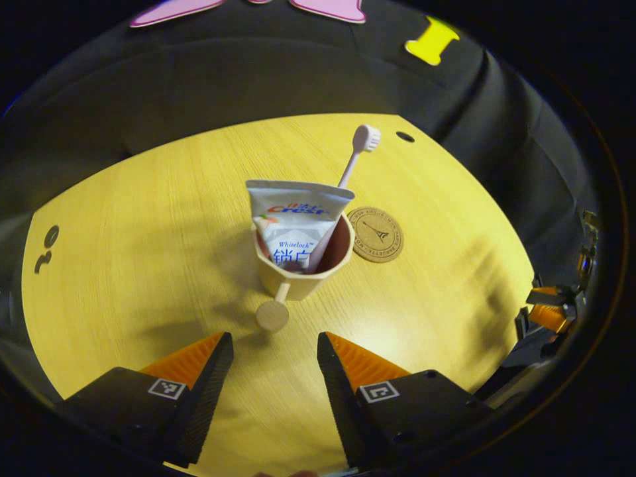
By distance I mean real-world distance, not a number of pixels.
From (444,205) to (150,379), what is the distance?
482mm

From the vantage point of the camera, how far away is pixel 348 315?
0.228m

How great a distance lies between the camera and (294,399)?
0.544ft

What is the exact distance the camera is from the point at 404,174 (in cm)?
38.5

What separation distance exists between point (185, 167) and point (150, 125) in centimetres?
12.1

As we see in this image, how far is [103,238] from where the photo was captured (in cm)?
18.9

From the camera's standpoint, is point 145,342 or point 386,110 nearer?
point 145,342

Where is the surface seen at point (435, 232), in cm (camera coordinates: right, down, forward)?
(20.4, -1.2, 32.6)

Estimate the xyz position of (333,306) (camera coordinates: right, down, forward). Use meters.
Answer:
(0.020, 0.087, 0.231)

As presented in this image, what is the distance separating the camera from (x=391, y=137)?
46.0 centimetres

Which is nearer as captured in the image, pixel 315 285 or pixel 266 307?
pixel 266 307

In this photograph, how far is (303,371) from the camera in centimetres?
18.5

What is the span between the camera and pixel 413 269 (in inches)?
10.98

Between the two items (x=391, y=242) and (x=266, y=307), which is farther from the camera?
(x=391, y=242)

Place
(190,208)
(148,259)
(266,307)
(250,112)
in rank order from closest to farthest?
1. (266,307)
2. (148,259)
3. (190,208)
4. (250,112)

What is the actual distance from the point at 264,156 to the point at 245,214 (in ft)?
0.458

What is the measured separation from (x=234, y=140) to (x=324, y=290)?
0.336m

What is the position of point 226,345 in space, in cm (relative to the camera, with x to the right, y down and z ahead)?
(-5.8, 8.2, 11.5)

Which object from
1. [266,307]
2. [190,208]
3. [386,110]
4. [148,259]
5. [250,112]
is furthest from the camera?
[386,110]

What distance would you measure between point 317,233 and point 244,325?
0.147m

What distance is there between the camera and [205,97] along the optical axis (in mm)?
241

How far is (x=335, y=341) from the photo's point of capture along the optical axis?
130 millimetres

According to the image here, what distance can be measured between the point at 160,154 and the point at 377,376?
1.505 ft
